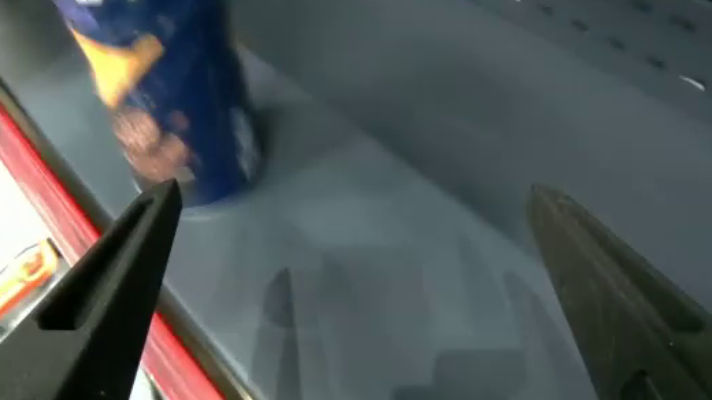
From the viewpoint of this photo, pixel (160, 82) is 158 millimetres away.
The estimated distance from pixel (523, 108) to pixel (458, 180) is 71 millimetres.
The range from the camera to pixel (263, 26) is 312 millimetres.
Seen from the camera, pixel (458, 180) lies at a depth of 247 millimetres.
